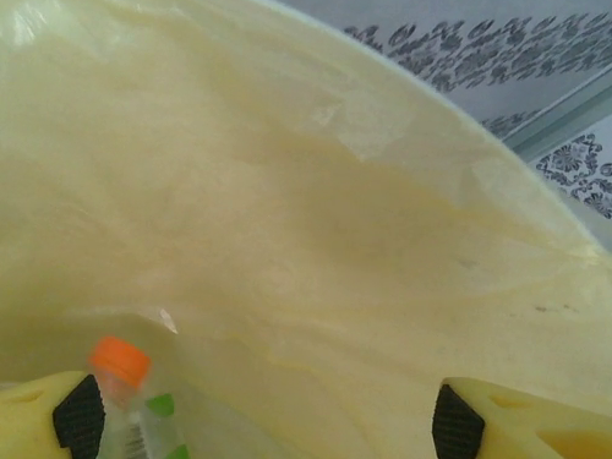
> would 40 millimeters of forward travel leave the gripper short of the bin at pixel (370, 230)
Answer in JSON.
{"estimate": true}
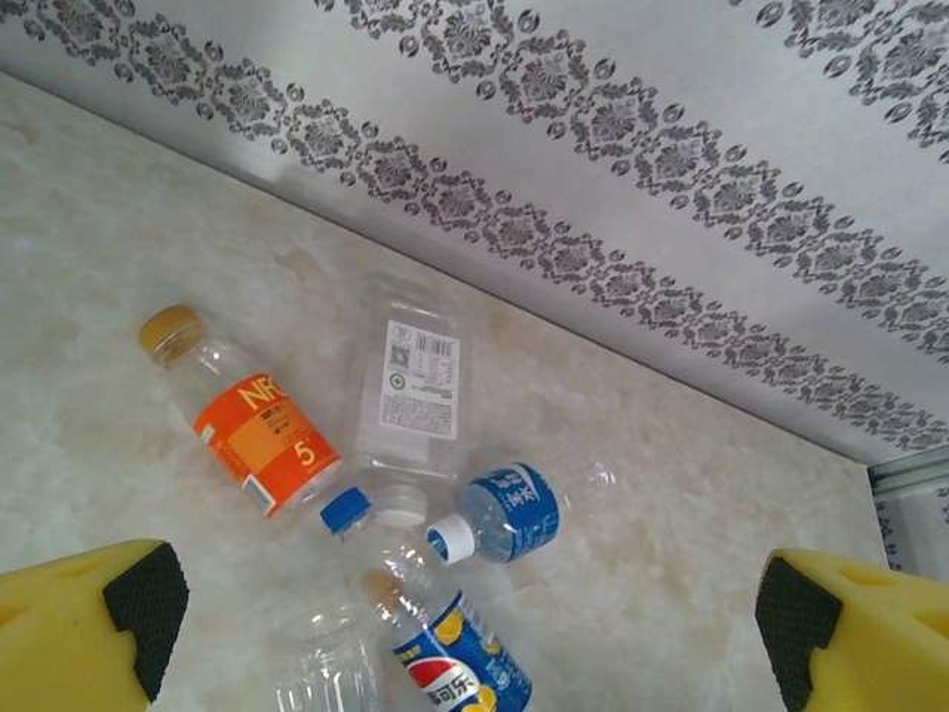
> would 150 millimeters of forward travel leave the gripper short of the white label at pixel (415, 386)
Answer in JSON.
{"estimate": true}
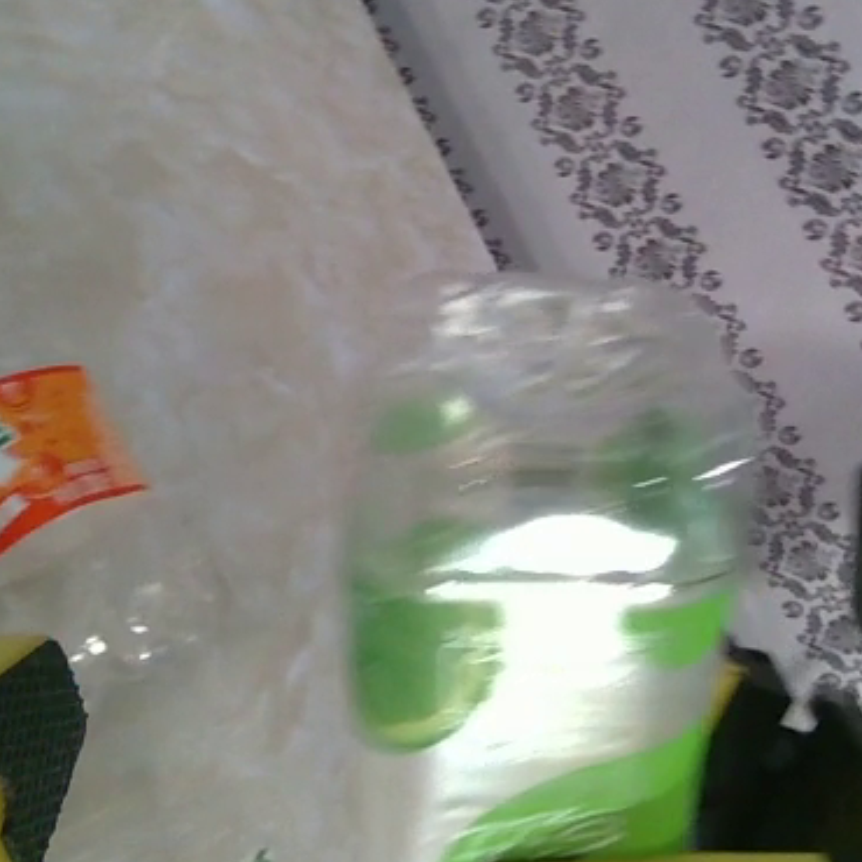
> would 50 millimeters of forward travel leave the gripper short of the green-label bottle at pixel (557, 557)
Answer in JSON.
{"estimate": false}
